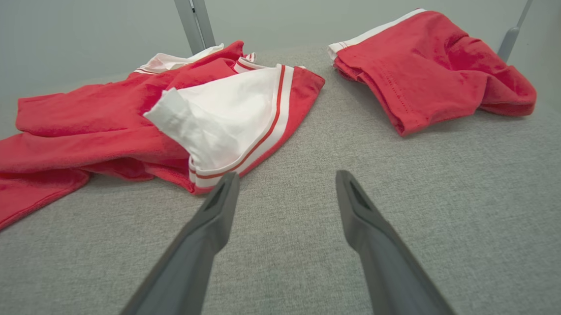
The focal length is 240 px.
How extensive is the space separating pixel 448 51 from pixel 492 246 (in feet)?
0.702

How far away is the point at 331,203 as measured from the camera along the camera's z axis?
0.560 ft

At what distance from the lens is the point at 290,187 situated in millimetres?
181

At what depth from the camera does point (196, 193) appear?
17.8 centimetres

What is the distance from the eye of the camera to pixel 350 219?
0.288ft

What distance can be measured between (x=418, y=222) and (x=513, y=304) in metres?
0.062

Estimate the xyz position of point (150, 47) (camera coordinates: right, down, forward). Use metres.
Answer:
(-0.348, -0.293, 0.633)

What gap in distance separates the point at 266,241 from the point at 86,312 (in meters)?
0.114

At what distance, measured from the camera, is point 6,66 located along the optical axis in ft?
1.964

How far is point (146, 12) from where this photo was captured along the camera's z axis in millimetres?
578

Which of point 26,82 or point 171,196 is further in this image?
point 26,82

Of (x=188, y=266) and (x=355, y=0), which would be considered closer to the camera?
(x=188, y=266)

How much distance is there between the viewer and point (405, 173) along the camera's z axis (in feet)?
0.606

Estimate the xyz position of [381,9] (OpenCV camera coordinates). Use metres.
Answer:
(0.275, -0.404, 0.655)

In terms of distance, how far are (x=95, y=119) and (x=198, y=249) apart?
0.196 meters

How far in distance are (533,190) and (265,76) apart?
0.227 metres

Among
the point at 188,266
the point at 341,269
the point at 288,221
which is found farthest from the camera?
the point at 288,221

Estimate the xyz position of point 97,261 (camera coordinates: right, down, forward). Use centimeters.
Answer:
(-12.1, 6.9, 15.4)

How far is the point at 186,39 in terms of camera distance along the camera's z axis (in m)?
0.633

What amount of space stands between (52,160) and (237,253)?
0.540ft

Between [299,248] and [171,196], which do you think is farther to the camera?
[171,196]

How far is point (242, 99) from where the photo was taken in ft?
0.682

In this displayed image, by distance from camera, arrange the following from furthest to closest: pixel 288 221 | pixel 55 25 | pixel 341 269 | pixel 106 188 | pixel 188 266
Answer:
pixel 55 25, pixel 106 188, pixel 288 221, pixel 341 269, pixel 188 266
